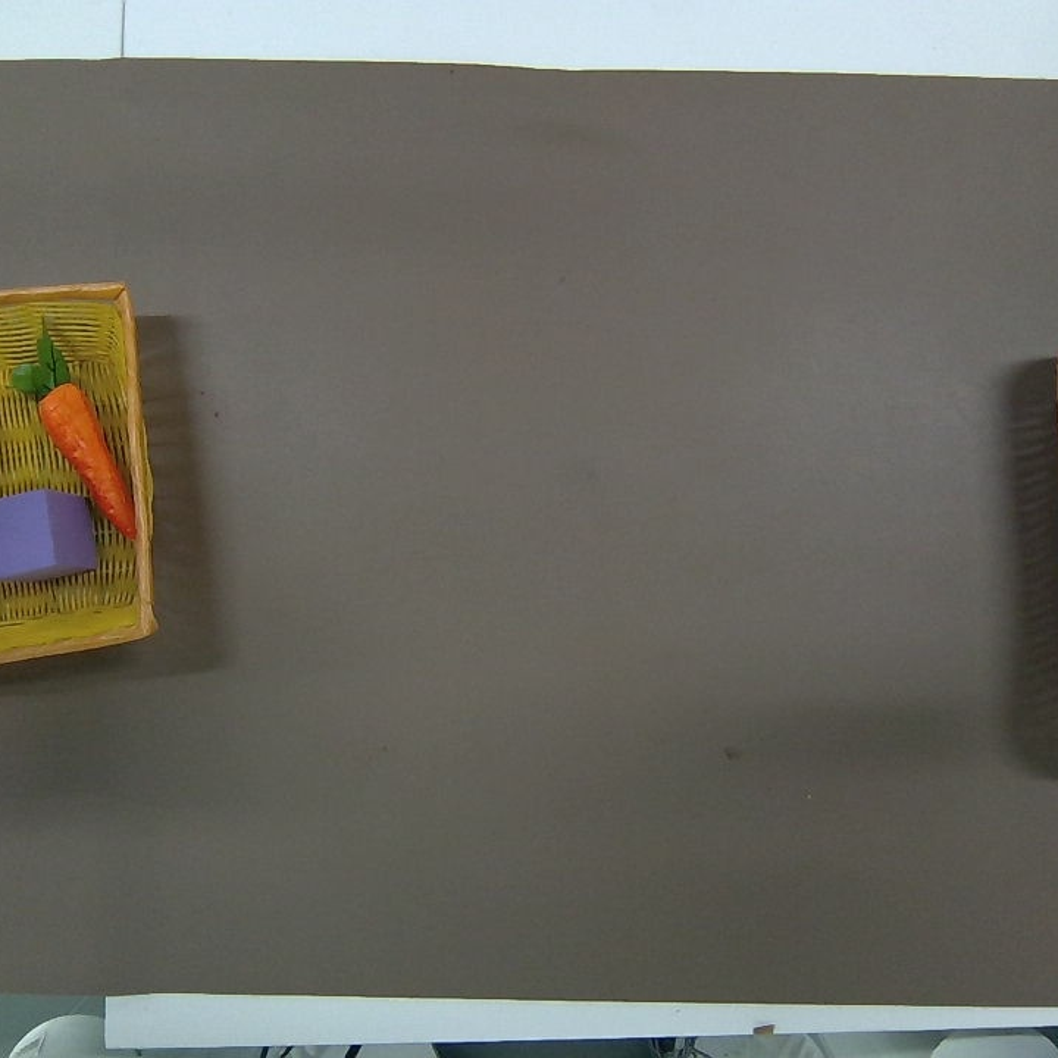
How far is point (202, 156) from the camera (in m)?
0.881
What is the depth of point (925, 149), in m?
0.882
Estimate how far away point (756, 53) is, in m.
0.890
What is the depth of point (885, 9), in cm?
89.6
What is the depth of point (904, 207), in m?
0.879
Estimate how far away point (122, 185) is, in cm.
87.7
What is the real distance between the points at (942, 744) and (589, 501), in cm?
35.8
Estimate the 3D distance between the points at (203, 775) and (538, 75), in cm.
66.6
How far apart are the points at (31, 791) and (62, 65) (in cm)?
62.7
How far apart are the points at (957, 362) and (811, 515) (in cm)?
18.5
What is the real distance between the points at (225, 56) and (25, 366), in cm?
32.3
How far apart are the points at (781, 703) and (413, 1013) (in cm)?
39.4
